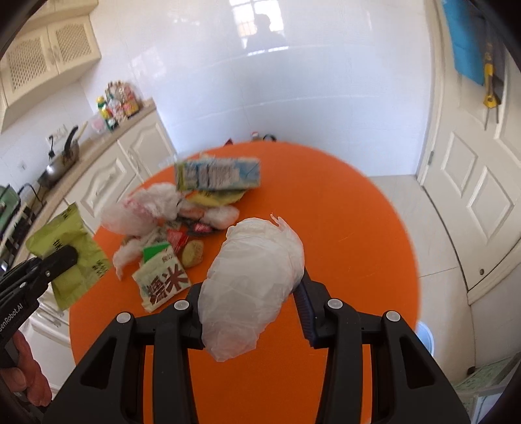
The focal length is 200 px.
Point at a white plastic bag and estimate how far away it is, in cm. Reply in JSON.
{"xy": [250, 286], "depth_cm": 8.3}
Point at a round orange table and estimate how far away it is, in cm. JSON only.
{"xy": [342, 228], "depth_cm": 22.7}
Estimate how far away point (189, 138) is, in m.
1.194
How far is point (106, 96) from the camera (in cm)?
78.9
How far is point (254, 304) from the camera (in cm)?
8.1
